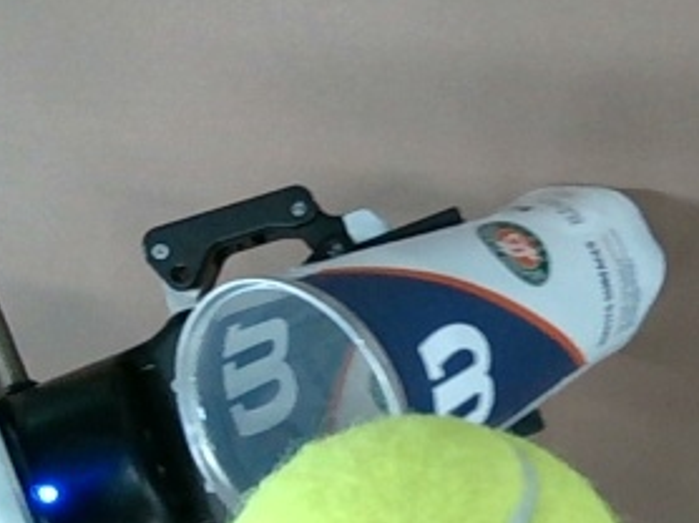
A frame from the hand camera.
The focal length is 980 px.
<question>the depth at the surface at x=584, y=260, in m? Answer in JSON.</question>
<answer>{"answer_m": 0.335}</answer>
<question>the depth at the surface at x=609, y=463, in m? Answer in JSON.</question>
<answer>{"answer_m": 0.436}</answer>
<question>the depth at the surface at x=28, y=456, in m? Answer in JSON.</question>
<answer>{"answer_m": 0.312}</answer>
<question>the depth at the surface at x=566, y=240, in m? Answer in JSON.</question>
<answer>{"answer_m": 0.334}</answer>
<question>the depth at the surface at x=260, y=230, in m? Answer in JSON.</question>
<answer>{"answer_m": 0.344}</answer>
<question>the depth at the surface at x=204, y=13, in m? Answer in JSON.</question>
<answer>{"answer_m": 0.528}</answer>
